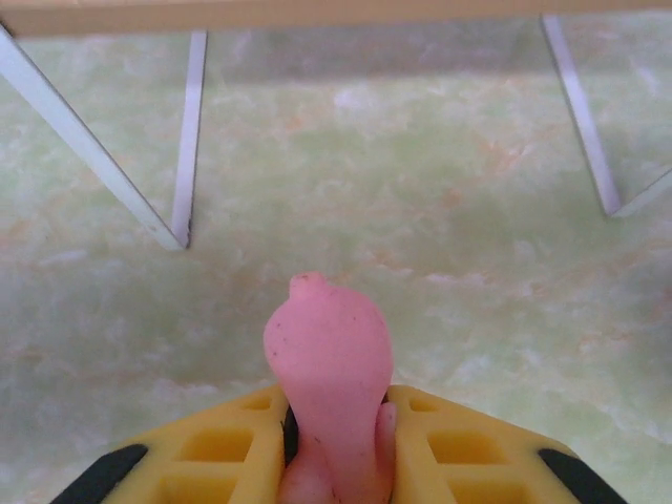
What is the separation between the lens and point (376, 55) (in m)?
0.321

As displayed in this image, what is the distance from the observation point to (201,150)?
28.8cm

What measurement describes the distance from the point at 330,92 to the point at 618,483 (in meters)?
0.297

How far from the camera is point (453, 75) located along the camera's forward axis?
313 millimetres

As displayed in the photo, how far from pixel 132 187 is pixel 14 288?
0.130 m

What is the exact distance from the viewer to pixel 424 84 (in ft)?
1.016

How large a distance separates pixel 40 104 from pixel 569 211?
0.944ft

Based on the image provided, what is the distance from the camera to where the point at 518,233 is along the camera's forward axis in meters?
0.264

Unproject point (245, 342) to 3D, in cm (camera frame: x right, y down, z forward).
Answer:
(-5.2, 5.3, 23.8)

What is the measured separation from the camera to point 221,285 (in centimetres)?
25.1

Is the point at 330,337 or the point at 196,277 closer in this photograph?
the point at 330,337

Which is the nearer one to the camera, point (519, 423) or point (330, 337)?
point (330, 337)

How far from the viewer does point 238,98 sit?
30.5cm

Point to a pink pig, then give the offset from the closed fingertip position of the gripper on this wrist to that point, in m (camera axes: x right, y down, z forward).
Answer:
(328, 358), offset (-0.003, -0.010, -0.019)

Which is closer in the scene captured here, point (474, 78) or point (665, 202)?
point (665, 202)

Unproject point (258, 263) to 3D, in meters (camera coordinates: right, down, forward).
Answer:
(-0.048, 0.007, 0.256)

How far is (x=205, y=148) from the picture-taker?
28.8cm

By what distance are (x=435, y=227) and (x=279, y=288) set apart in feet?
0.348
